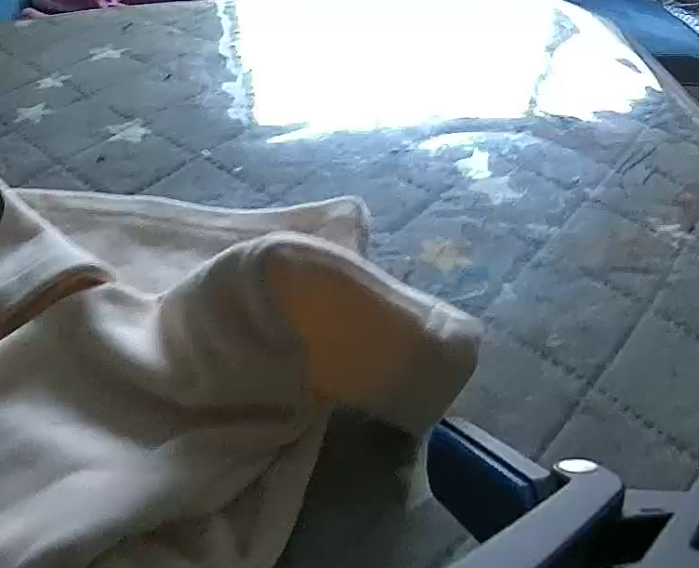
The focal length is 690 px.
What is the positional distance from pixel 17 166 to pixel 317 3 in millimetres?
292

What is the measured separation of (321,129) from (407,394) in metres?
0.209

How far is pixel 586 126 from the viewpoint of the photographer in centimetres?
38.5

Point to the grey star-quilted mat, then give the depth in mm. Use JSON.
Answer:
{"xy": [532, 207], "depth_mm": 323}

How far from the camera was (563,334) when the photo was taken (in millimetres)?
262

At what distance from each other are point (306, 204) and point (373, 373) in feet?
0.392

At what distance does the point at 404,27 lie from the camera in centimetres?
49.1

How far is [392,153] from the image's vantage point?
354mm

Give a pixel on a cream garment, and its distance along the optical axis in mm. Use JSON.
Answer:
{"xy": [169, 356], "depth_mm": 209}

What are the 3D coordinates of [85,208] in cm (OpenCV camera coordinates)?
(-12.4, -3.6, 30.8)

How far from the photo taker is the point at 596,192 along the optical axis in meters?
0.336

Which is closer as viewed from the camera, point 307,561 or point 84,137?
point 307,561

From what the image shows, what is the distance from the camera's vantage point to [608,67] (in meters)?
0.454

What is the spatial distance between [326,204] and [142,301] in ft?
0.320

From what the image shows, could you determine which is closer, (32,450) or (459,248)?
(32,450)

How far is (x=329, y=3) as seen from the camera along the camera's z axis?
530mm

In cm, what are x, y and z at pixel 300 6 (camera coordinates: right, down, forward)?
(-3.3, -22.1, 52.1)

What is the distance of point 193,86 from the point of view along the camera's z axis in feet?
1.344

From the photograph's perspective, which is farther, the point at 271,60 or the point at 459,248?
the point at 271,60
